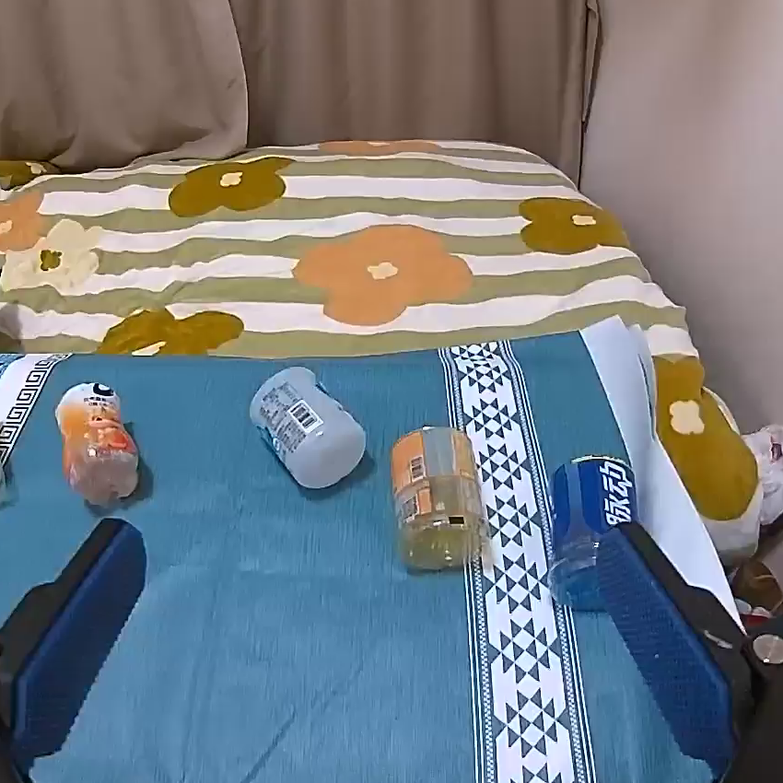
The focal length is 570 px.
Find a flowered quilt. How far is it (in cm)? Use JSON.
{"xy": [335, 247], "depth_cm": 100.0}
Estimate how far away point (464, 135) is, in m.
1.49
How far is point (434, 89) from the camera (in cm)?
140.6
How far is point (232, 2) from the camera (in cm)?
116.3
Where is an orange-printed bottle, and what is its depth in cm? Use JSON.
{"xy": [433, 463], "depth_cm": 36.2}
